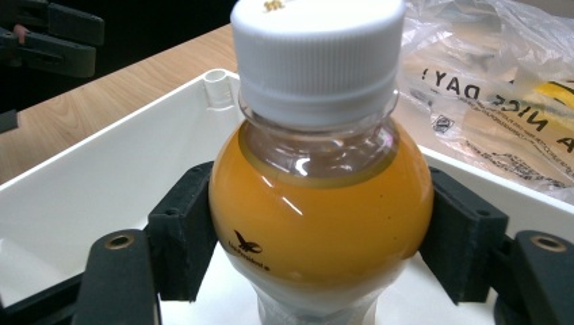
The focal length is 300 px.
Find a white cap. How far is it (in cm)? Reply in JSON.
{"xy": [317, 46], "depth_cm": 5.0}
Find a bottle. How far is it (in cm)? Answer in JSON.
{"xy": [321, 186], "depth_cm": 6.4}
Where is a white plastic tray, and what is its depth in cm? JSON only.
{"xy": [88, 195], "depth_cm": 18.5}
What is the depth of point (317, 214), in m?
0.06
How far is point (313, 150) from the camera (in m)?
0.07
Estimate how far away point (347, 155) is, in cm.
6.5
